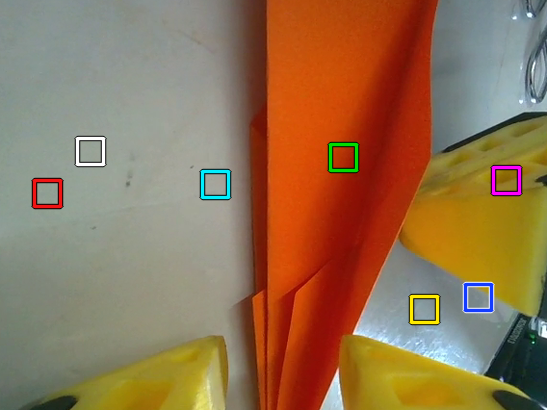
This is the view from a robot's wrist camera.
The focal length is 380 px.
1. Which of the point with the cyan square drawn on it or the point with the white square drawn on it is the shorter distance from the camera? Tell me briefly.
The point with the white square drawn on it is closer to the camera.
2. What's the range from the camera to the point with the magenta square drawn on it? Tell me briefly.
Close to 10.5 centimetres.
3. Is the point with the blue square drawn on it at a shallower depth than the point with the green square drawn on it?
no
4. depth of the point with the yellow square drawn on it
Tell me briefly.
Depth: 19.5 centimetres.
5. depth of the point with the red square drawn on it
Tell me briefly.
Around 6.7 centimetres.
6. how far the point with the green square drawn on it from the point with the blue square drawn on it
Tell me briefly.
approx 21.0 centimetres
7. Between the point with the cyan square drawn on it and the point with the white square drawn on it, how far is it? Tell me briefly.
roughly 3.0 centimetres
